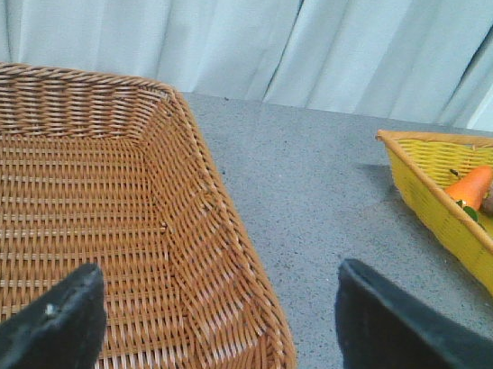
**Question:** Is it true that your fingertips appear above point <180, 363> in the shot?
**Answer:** Yes

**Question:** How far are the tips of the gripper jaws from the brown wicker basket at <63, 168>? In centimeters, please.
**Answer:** Around 31.4 cm

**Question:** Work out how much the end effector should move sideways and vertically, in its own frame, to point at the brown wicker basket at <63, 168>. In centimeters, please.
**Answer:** Left by 13.4 cm; down by 5.1 cm

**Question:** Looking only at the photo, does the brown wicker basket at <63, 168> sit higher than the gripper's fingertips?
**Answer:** Yes

